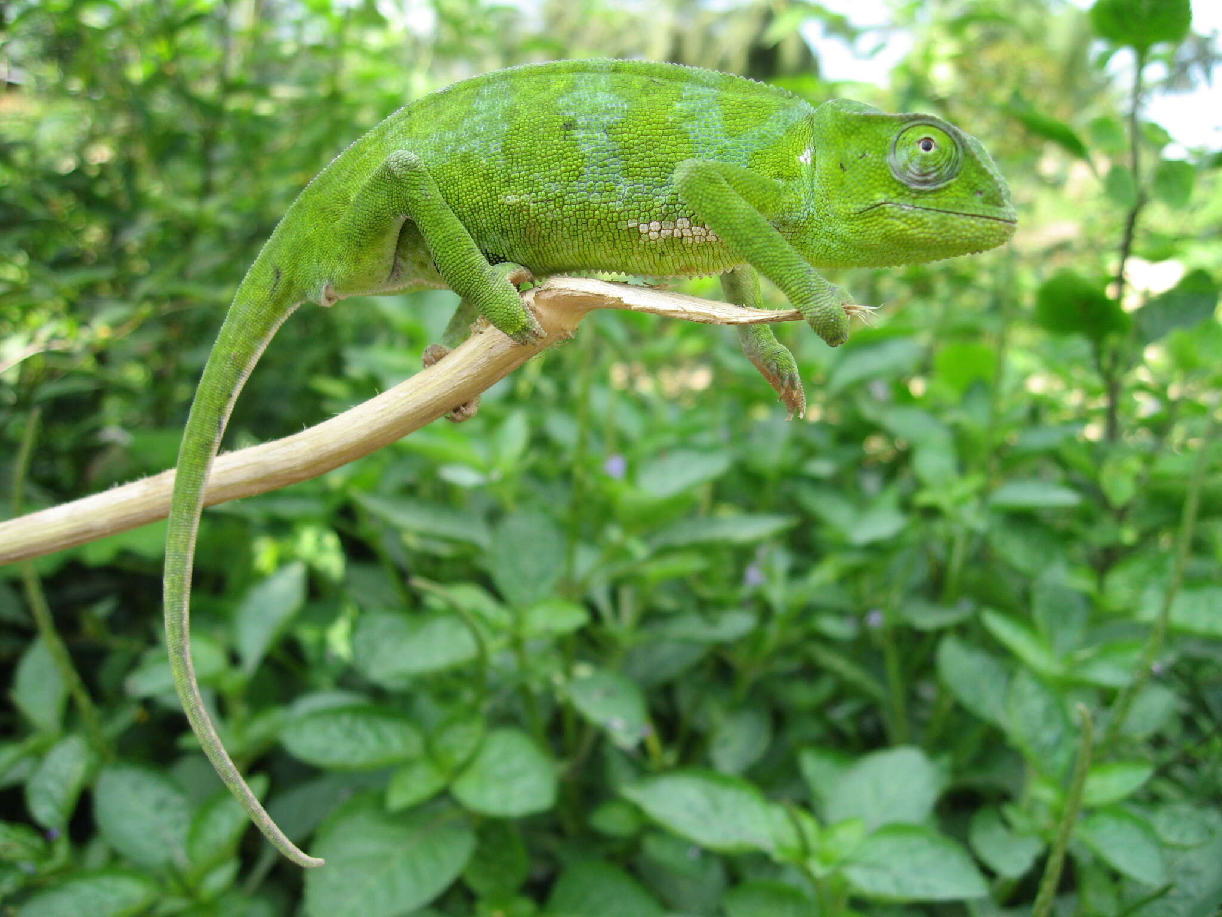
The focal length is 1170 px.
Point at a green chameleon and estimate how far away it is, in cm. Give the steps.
Location: (587, 213)
Endpoints: (196, 390), (941, 121)
Apparent size = √((941 - 196)² + (390 - 121)²) = 792 px
Real size ≈ 13.7 cm
Distance from the camera = focal length · real size / apparent size = 1170 · 13.7 / 792 = 20.2 cm
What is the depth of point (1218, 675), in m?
0.292
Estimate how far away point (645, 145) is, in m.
0.201
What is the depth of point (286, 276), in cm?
21.3
